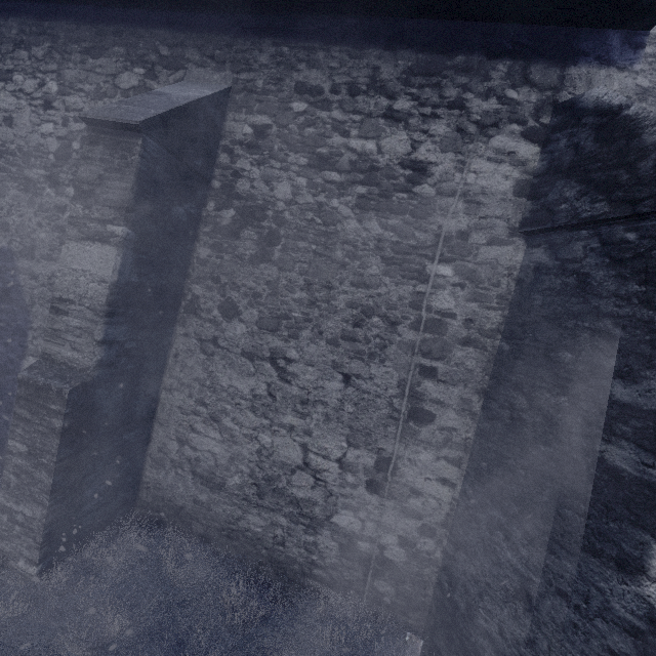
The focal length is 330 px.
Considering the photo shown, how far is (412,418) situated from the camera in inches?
142

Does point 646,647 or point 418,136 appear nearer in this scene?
point 646,647

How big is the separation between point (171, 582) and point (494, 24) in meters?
6.91

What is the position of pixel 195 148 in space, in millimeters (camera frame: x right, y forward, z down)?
(-1493, 3689, -2023)

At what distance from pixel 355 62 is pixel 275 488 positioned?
504 cm

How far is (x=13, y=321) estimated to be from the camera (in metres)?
4.70

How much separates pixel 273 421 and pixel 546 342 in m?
2.97

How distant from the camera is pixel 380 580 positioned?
3.67 m

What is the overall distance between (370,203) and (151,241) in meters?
2.41

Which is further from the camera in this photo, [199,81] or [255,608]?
[199,81]

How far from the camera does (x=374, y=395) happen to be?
12.1ft

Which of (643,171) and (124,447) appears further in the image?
(124,447)

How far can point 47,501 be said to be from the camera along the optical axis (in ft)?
10.1

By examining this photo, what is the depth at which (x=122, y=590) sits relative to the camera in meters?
3.30

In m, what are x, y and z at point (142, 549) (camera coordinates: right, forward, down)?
(-2.04, 3.62, 2.45)

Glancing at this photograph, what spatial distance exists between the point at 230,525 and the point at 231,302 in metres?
2.74

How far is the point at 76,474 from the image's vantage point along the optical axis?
10.8ft

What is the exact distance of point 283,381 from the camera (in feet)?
12.8

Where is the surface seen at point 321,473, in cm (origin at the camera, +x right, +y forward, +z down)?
(-8, 381, 168)

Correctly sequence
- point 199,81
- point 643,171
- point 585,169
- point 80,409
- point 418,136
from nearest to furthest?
1. point 643,171
2. point 585,169
3. point 80,409
4. point 418,136
5. point 199,81

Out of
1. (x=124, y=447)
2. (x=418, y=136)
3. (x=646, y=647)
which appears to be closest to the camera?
(x=646, y=647)

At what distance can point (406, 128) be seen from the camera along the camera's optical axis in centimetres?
363

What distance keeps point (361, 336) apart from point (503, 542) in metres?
2.34
